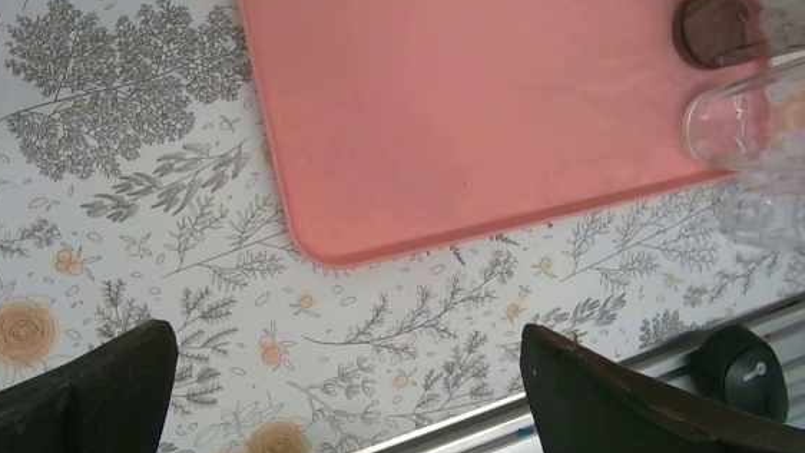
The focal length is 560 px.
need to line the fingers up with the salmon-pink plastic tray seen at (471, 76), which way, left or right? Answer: right
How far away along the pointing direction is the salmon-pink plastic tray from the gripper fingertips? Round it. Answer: 26 cm
